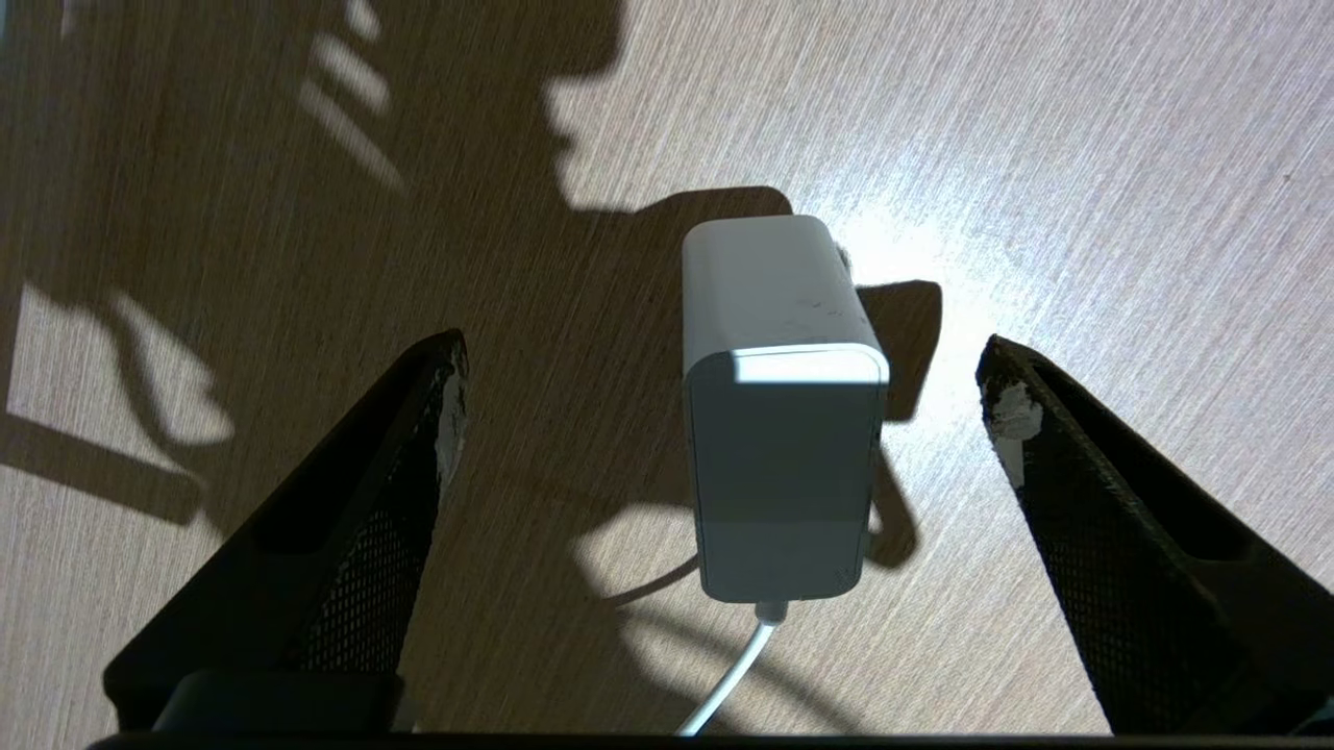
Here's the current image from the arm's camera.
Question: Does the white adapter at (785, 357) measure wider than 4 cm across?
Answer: no

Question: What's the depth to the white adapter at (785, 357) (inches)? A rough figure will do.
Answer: 3 in

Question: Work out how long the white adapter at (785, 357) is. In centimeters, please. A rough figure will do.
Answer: 6 cm

